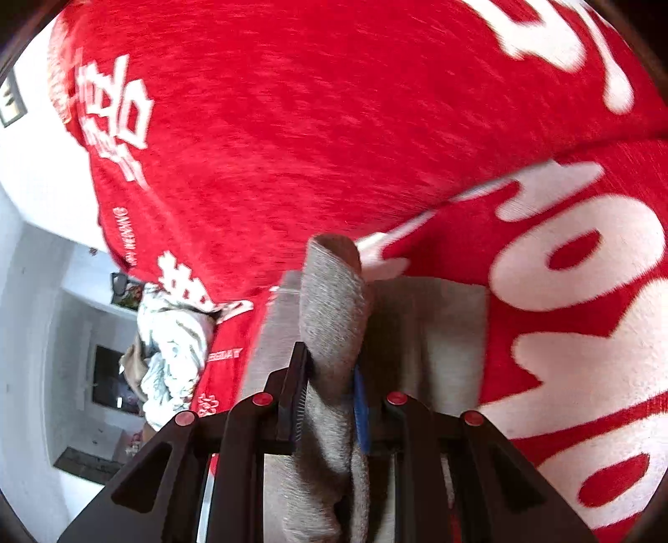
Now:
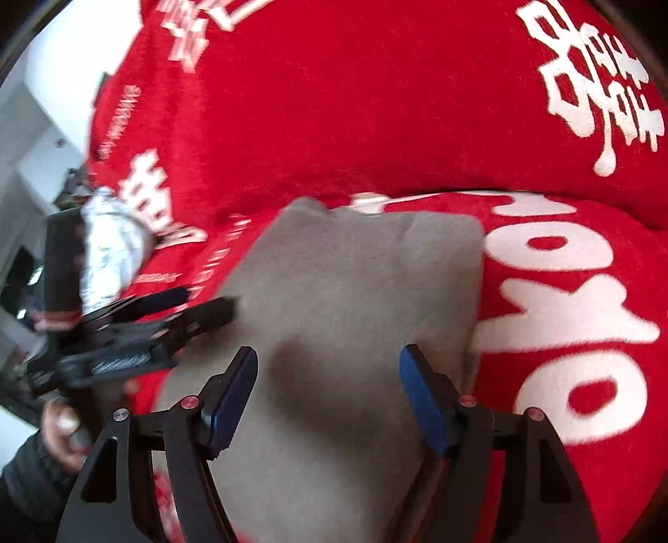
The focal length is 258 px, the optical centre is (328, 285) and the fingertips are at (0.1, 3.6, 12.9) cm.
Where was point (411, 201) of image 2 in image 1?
[409, 235]
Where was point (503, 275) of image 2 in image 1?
[517, 326]
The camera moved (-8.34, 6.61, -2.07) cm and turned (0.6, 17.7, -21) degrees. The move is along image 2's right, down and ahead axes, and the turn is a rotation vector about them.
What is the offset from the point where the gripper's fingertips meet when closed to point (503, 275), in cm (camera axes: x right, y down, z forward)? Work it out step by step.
Match in image 1: (517, 326)
Lens distortion: too large to triangulate
Estimated depth ≈ 16.8 cm
Right of the camera ≈ 13.8 cm
Down from the camera ≈ -0.8 cm
Offset = (right, down, depth) - fingertips = (13.8, -0.8, 16.8) - (0.1, 3.6, 12.9) = (13.7, -4.4, 3.9) cm
Would the fingertips close on that exact spot? no
